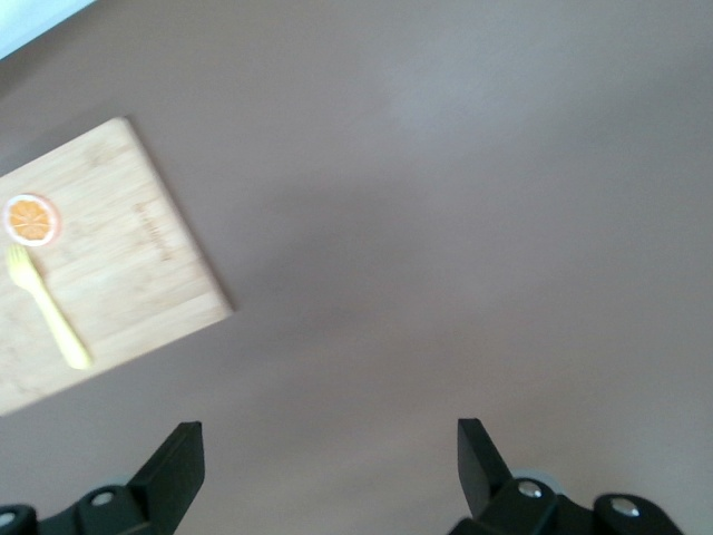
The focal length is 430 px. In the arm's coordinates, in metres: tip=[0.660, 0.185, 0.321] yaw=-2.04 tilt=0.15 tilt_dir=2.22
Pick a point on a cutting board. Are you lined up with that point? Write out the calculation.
Cutting board: pixel (125, 272)
Where the gripper would land: (365, 249)
Offset right in the image: about -0.273 m
Offset up in the image: about -0.024 m
Image right, in the arm's axes = (cos(yaw), sin(yaw)) = (cos(-2.04), sin(-2.04)) = (-0.452, -0.892)
Image up, in the arm's axes = (-sin(yaw), cos(yaw)) = (0.892, -0.452)
Move = offset right * image right + offset up * image up = -0.273 * (-0.452, -0.892) + (-0.024) * (0.892, -0.452) = (0.102, 0.254) m
Goal = tip + move = (0.660, 0.185) + (0.102, 0.254) = (0.762, 0.439) m
Distance to move = sqrt(0.102^2 + 0.254^2) = 0.274 m
Lined up (within 0.02 m)? 0.274 >= 0.02, so no
